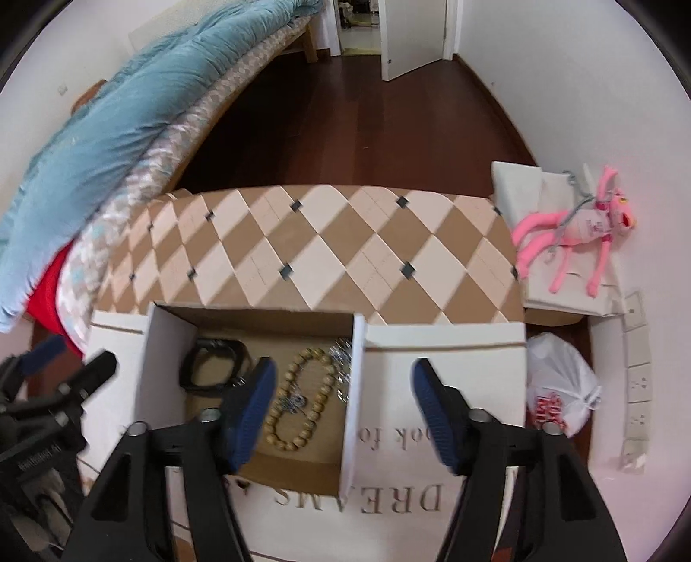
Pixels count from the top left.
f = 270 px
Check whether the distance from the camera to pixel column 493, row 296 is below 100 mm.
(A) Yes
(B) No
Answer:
(B) No
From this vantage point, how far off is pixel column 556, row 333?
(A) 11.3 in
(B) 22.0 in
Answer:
(B) 22.0 in
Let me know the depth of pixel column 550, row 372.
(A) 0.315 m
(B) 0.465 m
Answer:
(B) 0.465 m
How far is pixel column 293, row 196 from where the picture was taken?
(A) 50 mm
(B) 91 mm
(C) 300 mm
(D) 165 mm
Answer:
(C) 300 mm
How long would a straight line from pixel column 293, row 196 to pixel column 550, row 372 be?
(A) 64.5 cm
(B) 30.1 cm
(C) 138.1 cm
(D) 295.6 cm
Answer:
(A) 64.5 cm
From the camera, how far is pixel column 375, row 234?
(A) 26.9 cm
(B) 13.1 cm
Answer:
(A) 26.9 cm
